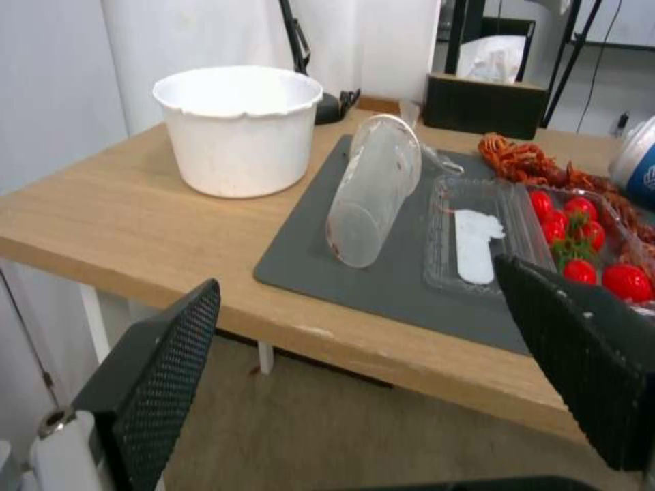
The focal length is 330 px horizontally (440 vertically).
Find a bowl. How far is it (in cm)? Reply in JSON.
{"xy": [239, 121], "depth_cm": 37.2}
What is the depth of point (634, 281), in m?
0.291
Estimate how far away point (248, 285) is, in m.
0.311
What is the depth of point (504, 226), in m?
0.386
